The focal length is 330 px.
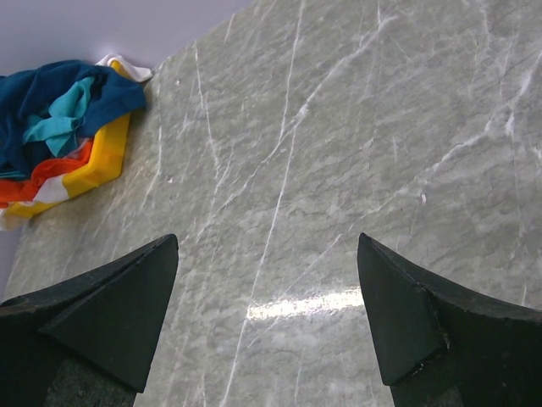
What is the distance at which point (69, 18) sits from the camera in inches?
22.78

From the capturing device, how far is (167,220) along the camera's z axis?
1.589 feet

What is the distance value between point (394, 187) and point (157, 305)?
253mm

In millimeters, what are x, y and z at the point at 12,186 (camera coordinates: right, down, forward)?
(-473, -27, 584)

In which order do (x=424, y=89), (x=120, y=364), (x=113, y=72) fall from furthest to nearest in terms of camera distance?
1. (x=113, y=72)
2. (x=424, y=89)
3. (x=120, y=364)

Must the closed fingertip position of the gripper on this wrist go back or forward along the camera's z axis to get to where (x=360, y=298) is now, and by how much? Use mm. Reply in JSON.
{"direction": "forward", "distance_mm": 150}

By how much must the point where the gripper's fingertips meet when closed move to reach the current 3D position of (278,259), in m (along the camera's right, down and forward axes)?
(0.005, 0.044, 0.210)

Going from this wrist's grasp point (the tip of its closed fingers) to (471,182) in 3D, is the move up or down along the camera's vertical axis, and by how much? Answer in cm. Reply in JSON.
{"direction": "up", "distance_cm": 3.5}

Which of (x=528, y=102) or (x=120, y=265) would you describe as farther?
(x=528, y=102)

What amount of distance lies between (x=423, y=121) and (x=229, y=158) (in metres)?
0.249

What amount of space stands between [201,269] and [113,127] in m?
0.342

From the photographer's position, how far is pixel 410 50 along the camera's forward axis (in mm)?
357

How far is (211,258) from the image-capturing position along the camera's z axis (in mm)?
412

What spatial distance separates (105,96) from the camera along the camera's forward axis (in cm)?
57.7

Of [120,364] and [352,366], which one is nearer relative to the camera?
[120,364]

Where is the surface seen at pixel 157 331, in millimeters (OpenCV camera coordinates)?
(-46, 49, 125)

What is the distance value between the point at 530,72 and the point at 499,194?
115 millimetres

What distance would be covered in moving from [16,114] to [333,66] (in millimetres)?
540

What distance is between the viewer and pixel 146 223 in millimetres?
507

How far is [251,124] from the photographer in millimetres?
454

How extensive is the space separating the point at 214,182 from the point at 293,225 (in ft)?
0.486

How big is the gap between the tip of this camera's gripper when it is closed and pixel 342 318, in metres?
0.187

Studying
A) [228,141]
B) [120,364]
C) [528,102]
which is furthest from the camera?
[228,141]

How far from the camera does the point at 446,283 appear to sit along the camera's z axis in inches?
3.60

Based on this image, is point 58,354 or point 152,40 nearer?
point 58,354

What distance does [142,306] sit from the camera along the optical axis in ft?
0.365

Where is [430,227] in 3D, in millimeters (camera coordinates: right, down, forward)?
(132, 22, 287)
